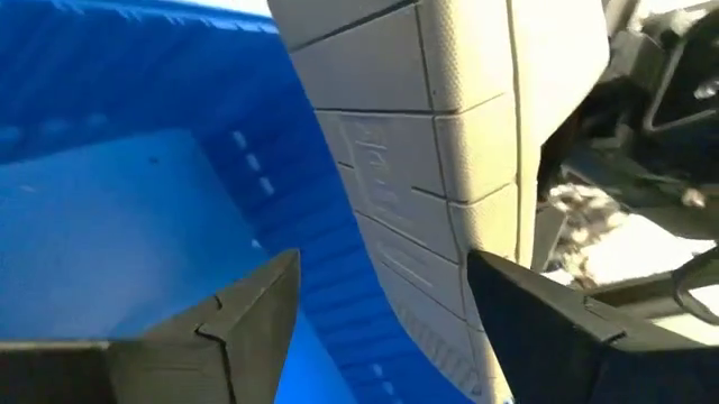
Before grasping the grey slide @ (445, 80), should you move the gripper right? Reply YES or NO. YES
